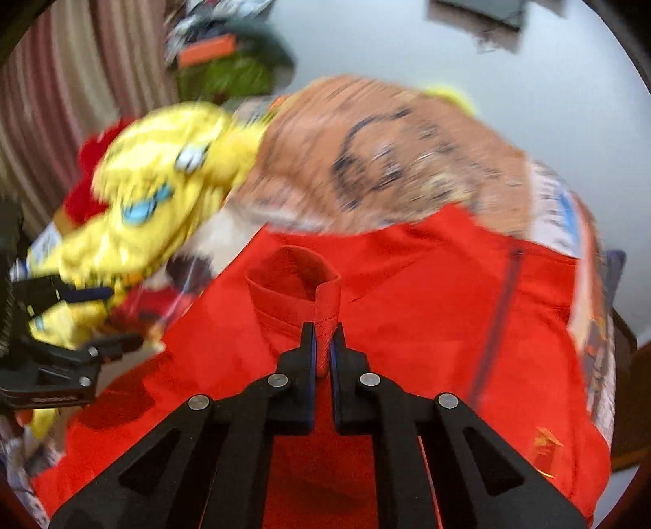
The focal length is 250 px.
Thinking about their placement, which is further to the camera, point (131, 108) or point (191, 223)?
point (131, 108)

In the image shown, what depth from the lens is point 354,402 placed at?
0.229 feet

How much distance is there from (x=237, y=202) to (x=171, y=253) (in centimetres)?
11.7

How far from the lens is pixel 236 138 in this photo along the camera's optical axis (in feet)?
1.04

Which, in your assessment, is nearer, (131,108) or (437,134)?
(437,134)

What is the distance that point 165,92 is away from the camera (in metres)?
1.00

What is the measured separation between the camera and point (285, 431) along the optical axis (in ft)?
0.21

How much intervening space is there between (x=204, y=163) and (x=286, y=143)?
0.12 m

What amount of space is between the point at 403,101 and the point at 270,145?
24.0 cm

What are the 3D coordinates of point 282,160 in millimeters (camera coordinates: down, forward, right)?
(-157, 337, -49)

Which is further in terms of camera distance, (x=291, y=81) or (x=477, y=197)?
(x=291, y=81)

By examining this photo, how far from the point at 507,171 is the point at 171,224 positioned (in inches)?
20.84

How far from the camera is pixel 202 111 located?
0.36 meters

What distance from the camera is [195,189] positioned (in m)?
0.28

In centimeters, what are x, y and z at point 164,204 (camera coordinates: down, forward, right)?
(-7.7, 25.3, -18.2)

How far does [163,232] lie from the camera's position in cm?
25.1

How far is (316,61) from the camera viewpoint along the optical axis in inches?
40.38
